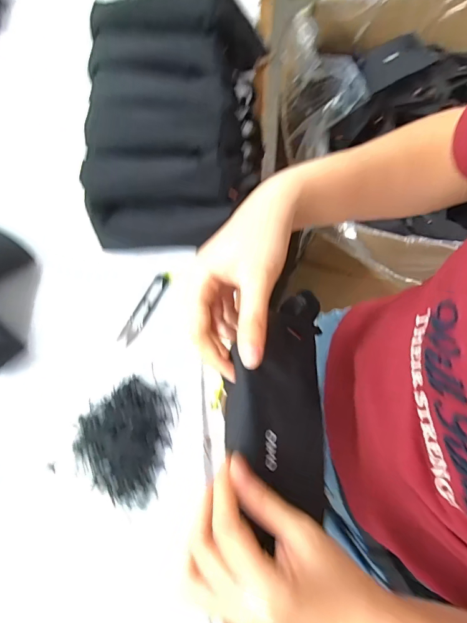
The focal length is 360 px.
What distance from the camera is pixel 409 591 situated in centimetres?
33.8

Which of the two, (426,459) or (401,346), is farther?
(401,346)

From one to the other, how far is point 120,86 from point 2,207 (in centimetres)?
21.8

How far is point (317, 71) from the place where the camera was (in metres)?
0.738

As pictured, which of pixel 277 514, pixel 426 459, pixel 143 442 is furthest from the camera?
pixel 143 442

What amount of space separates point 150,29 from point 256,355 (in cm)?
41.2

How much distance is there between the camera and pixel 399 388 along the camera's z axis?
0.930 feet

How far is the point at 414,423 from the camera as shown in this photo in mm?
268

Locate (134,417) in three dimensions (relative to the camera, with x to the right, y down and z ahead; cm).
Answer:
(-10.5, 11.3, 36.7)

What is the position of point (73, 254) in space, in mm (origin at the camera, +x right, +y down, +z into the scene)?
(-201, -70, 444)

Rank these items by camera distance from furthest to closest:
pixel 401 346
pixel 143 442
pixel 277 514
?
1. pixel 143 442
2. pixel 401 346
3. pixel 277 514

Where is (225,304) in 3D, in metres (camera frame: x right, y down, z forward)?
(-0.008, -0.005, 0.299)

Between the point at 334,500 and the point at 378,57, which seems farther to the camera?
the point at 378,57

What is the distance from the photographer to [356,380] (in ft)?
1.093

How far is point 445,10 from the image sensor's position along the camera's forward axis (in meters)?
0.844

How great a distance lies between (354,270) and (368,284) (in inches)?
1.77

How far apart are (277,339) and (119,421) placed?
0.205 m

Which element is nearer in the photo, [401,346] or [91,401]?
[401,346]

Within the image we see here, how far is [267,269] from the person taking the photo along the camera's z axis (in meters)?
0.243

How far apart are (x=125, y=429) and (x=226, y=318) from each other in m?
0.171

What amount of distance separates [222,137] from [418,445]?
1.157ft

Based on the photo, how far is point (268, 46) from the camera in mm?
527

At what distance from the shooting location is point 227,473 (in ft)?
0.742
